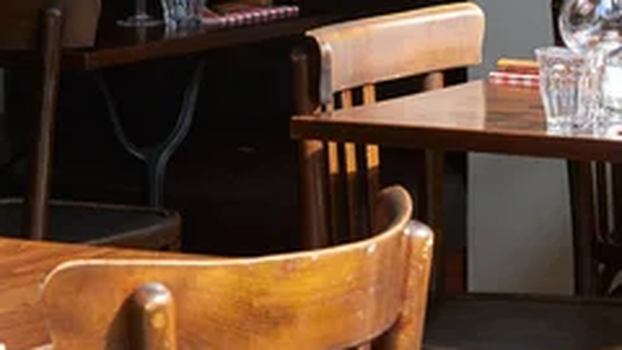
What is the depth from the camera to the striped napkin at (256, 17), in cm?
470.7
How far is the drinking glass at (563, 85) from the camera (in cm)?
301.8
